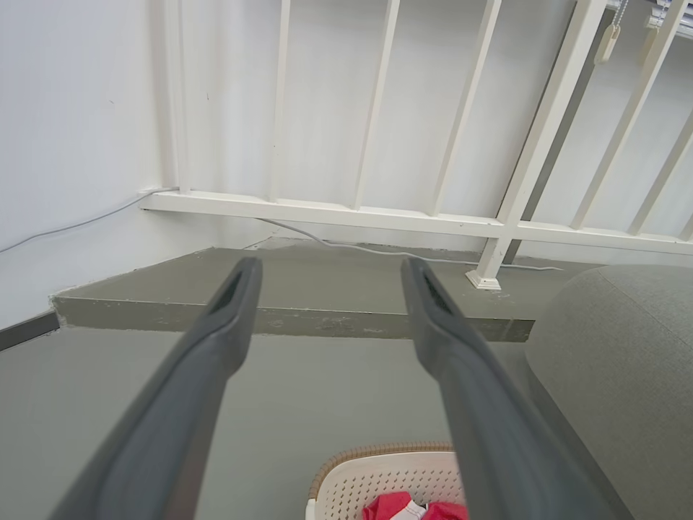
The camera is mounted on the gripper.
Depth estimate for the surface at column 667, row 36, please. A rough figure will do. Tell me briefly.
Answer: The distance from the camera to the surface at column 667, row 36 is 73 centimetres.
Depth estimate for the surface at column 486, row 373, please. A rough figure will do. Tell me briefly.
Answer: The distance from the camera to the surface at column 486, row 373 is 8 centimetres.
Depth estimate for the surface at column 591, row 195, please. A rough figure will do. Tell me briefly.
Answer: The distance from the camera to the surface at column 591, row 195 is 90 centimetres.
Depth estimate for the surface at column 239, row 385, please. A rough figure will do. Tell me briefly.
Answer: The distance from the camera to the surface at column 239, row 385 is 65 centimetres.
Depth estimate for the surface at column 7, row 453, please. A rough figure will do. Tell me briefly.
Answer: The distance from the camera to the surface at column 7, row 453 is 47 centimetres.
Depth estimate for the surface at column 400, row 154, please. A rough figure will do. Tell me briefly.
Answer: The distance from the camera to the surface at column 400, row 154 is 102 centimetres.
